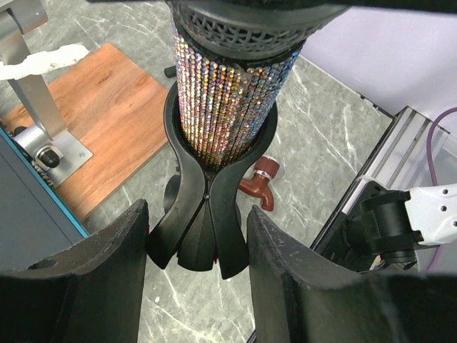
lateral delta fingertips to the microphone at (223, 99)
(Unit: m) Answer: right by 0.009
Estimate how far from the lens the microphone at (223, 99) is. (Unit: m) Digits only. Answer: 0.090
